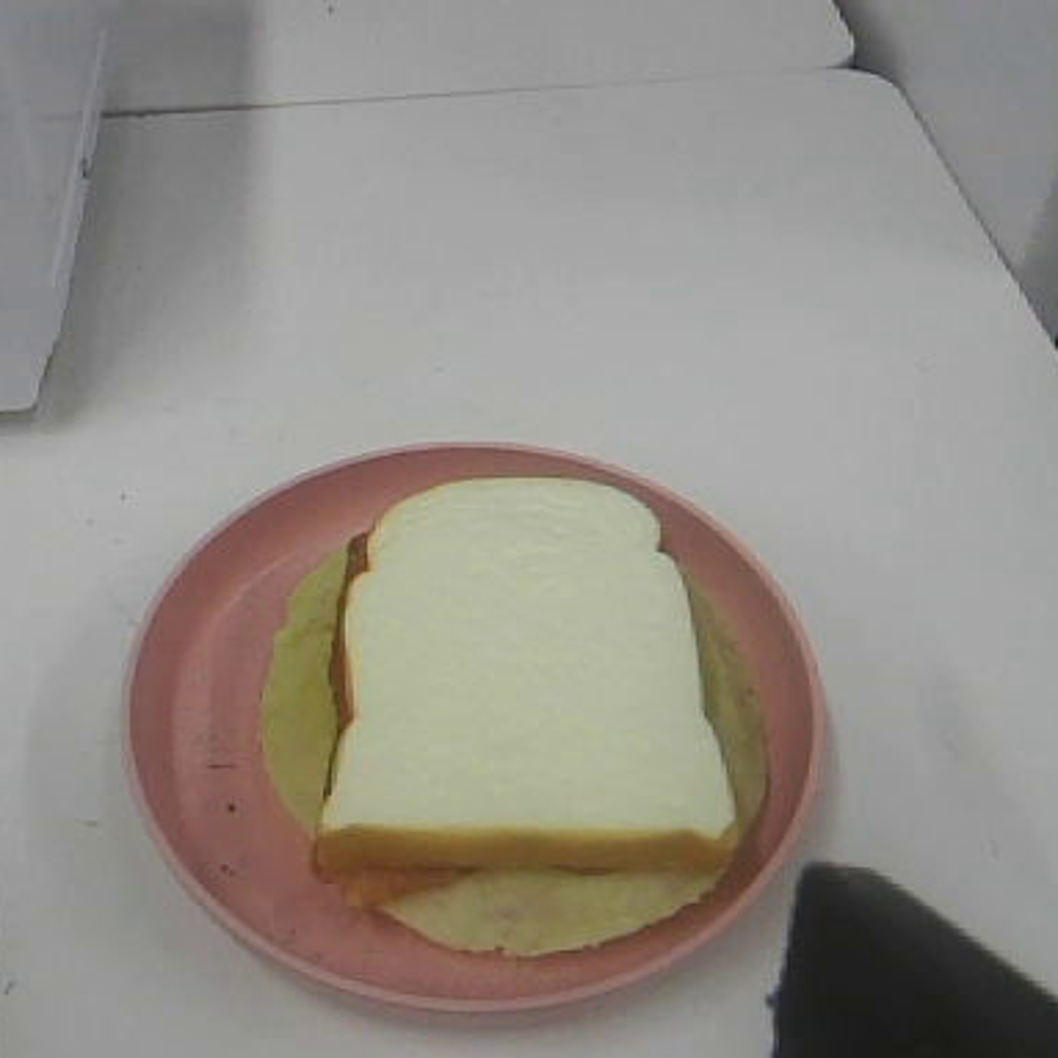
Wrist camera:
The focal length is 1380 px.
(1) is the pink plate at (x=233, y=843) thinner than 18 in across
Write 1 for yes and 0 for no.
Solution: 1
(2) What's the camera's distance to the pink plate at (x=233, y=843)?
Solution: 16.2 in.
